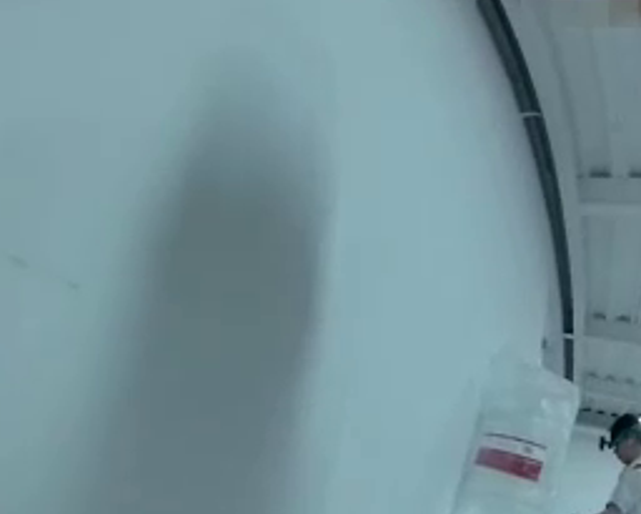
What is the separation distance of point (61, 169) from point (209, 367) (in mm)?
211

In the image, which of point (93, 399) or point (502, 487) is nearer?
point (93, 399)

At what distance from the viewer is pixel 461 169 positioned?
0.959m

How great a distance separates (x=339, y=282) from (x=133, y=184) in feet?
0.942

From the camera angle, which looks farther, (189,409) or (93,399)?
(189,409)

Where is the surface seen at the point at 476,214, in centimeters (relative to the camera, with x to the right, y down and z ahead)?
(39.3, -11.8, 103.3)

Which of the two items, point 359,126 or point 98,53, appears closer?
point 98,53

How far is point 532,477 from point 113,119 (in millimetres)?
1107

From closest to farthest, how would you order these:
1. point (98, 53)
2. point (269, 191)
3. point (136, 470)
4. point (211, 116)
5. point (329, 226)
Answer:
point (136, 470) < point (98, 53) < point (211, 116) < point (269, 191) < point (329, 226)

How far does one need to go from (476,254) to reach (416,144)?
1.250ft

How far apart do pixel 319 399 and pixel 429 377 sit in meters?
0.356

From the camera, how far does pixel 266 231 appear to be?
1.350 feet

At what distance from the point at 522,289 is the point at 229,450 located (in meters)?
1.496

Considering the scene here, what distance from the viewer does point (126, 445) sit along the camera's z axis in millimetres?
249

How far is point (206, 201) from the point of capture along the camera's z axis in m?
0.353

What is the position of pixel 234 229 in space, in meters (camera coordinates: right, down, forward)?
(-0.081, -0.029, 0.376)

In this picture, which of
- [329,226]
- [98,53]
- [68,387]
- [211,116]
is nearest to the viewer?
[68,387]

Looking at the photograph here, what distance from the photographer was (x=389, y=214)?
0.634 m

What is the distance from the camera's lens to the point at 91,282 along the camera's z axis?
25.3 centimetres

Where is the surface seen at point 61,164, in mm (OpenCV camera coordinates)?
(-182, -83, 250)

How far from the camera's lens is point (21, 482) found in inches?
6.88

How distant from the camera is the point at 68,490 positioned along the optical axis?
201 mm

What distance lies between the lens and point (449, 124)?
92.8 cm
